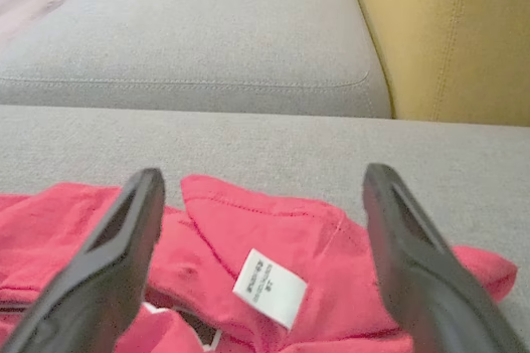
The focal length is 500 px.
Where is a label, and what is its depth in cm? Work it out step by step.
Position in the image: (268, 287)
Edges: (241, 270), (299, 306)
Apparent size = sqrt((299 - 241)**2 + (306 - 270)**2) = 68 px
Real size ~ 3.1 cm
Distance from the camera = focal length * real size / apparent size = 500 * 3.1 / 68 = 22.8 cm
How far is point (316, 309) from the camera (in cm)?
22.9
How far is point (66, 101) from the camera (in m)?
0.634
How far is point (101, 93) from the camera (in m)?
0.629
